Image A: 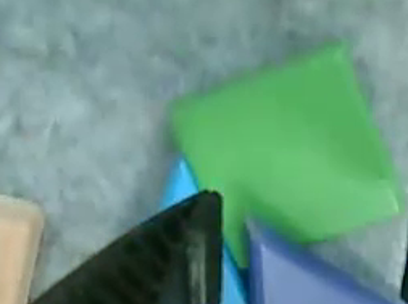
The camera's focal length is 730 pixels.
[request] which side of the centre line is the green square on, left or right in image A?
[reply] Right.
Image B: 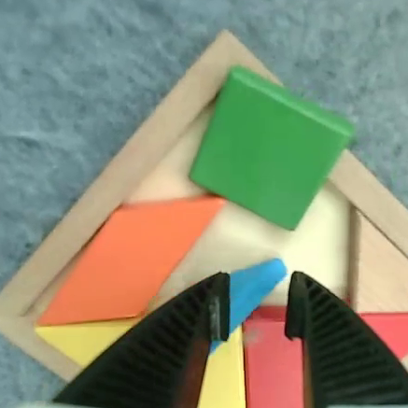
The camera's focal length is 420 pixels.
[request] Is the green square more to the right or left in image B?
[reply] Right.
